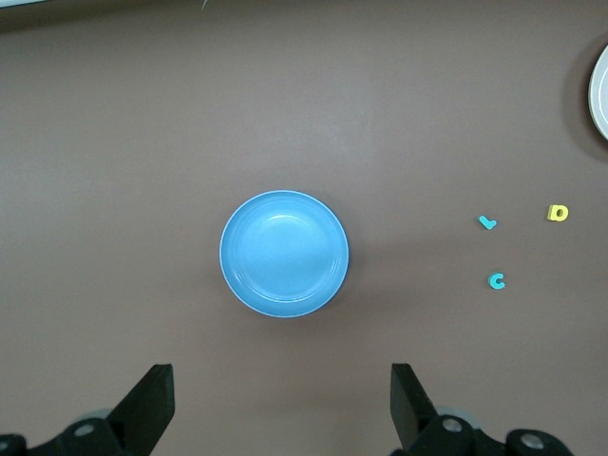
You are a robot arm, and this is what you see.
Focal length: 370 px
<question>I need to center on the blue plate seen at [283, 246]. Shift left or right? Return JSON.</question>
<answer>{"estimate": "left"}</answer>
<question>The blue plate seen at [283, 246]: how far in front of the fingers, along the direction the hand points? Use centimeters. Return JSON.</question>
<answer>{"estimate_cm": 41.6}</answer>
